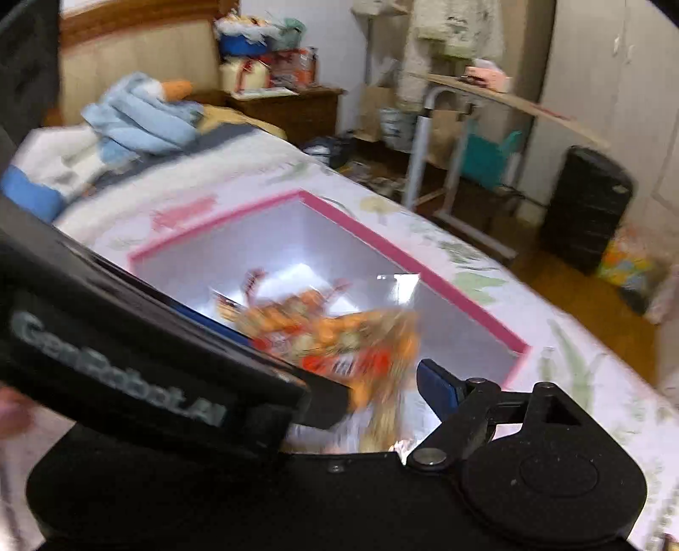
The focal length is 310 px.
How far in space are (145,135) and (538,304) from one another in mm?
971

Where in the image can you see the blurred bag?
[339,339]

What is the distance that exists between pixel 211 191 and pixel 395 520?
650 millimetres

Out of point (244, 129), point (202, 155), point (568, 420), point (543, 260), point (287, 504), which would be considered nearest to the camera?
point (287, 504)

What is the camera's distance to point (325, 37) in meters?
1.220

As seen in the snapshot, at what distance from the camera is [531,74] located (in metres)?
1.056

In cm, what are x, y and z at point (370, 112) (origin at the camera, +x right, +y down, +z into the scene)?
(19.5, -102.1, 154.4)

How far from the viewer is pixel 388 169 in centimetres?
159.5

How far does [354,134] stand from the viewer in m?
1.706

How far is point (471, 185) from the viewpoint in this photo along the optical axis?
1298mm

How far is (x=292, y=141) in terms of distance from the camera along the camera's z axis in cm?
112.2

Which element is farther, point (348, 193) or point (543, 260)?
point (543, 260)

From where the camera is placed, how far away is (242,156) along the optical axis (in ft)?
2.338

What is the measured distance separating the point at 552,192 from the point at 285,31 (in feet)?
4.462

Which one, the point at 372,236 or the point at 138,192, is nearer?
the point at 372,236

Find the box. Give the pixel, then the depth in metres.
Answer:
[382,245], 0.290 metres

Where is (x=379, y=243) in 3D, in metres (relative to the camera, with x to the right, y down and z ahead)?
(0.041, -0.049, 0.292)

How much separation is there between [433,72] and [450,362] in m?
1.348

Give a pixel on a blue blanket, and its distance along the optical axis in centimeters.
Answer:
[141,119], 64.9 centimeters

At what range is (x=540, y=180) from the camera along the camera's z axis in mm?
1249
